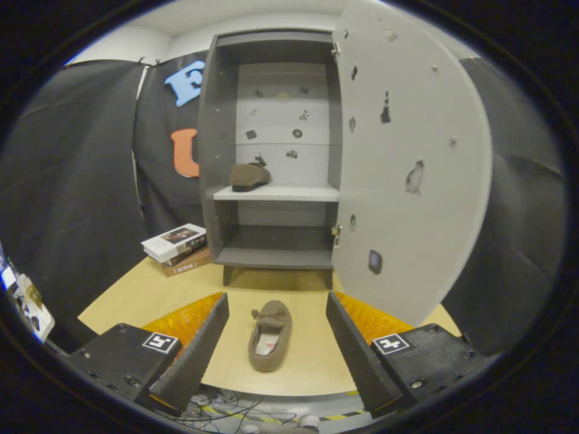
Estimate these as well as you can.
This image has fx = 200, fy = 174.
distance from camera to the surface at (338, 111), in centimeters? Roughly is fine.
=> 54 centimeters
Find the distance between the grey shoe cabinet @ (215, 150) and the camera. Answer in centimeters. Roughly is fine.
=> 49 centimeters
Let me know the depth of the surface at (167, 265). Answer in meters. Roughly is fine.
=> 0.60 meters
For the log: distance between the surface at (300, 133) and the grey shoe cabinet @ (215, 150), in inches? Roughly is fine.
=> 13 inches
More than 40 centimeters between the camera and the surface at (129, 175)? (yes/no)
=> yes
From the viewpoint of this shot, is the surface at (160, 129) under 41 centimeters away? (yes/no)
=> no
